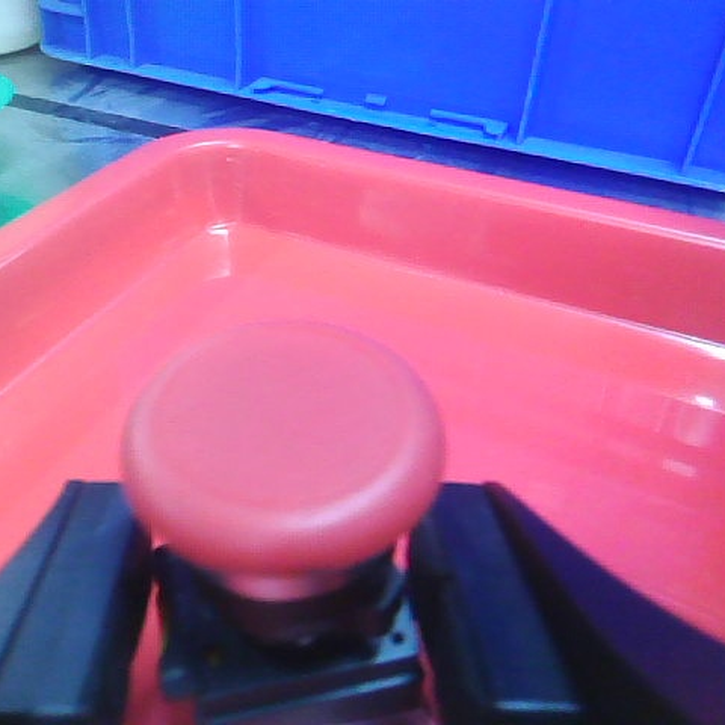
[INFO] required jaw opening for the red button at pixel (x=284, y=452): 3.7 cm
